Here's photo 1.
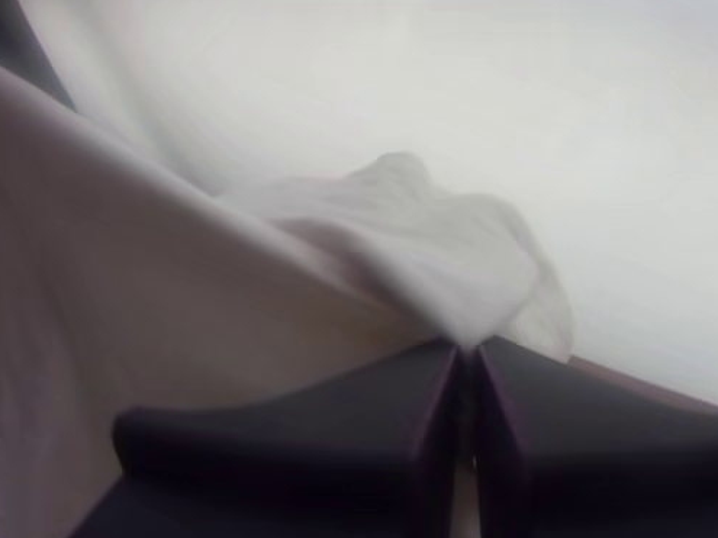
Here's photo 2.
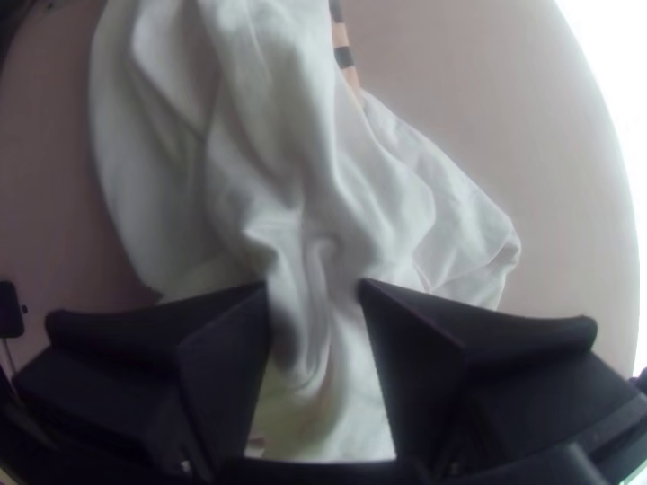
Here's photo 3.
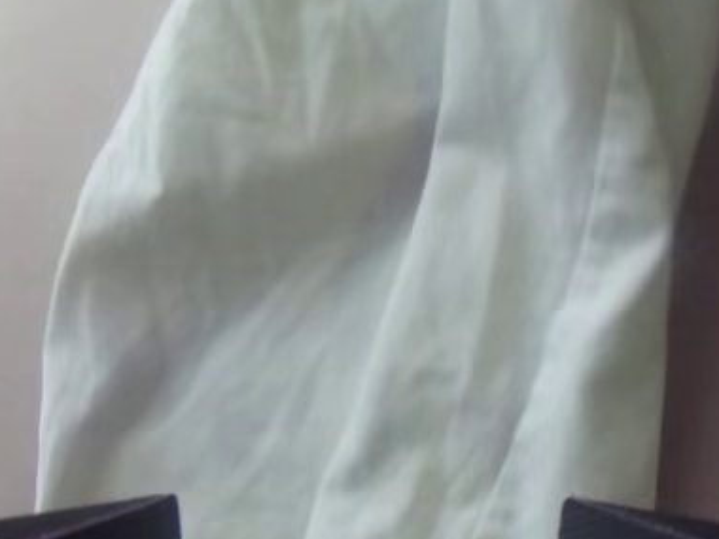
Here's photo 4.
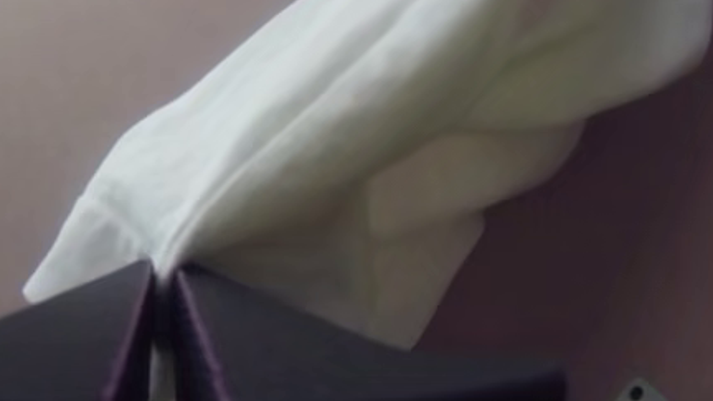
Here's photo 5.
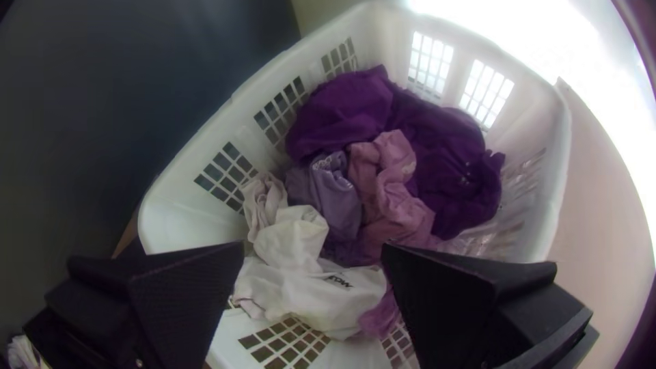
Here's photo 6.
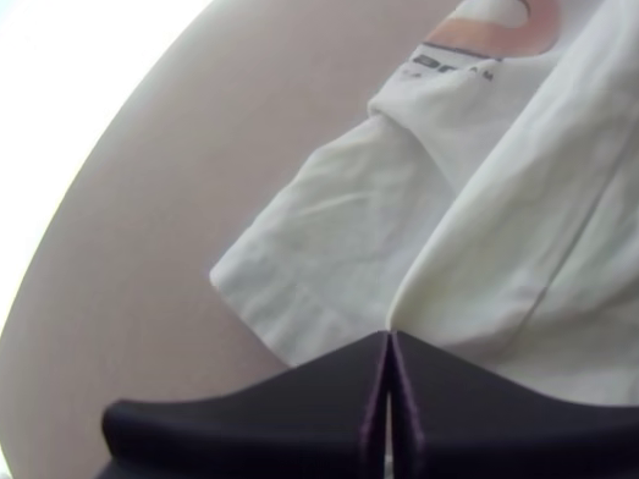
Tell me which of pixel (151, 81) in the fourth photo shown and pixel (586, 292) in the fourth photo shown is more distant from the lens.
pixel (151, 81) in the fourth photo shown

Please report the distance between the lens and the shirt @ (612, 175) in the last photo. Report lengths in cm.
10.3 centimetres

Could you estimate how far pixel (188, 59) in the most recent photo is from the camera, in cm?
30.0 centimetres

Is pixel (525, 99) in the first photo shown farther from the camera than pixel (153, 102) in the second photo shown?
yes

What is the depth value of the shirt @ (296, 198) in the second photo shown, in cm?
11.8 centimetres

